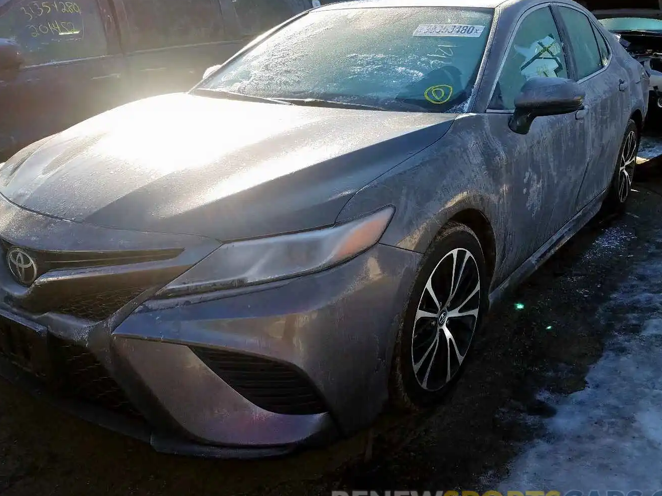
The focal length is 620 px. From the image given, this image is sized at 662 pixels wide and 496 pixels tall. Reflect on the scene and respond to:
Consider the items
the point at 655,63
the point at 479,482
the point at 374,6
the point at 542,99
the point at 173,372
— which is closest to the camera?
the point at 173,372

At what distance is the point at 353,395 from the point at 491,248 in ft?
3.16

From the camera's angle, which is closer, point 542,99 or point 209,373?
point 209,373

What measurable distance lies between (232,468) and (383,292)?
83 cm

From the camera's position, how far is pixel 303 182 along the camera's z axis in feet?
6.48

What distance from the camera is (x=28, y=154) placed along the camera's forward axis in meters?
2.63

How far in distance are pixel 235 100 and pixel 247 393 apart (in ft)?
5.40

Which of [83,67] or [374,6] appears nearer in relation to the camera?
[374,6]

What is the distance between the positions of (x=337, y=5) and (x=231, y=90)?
2.97ft

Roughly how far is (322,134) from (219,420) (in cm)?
110

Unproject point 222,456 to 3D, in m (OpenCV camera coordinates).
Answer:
(-0.31, 0.60, 1.81)

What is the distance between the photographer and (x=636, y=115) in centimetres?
439

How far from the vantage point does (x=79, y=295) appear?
6.09 ft

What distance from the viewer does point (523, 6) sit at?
3.05m

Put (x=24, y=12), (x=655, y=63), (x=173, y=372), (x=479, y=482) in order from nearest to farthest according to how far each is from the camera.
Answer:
(x=173, y=372) < (x=479, y=482) < (x=24, y=12) < (x=655, y=63)

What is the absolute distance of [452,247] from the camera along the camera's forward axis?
224 centimetres

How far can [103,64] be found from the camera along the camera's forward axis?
177 inches

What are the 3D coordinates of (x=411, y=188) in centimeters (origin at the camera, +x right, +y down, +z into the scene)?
(27, -20, 206)

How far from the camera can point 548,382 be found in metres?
2.58

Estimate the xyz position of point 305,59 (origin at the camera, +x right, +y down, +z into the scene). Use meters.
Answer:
(-0.13, -0.94, 3.06)

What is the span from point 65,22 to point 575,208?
11.9 ft

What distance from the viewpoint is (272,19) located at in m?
5.79

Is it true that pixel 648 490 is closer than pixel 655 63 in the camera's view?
Yes
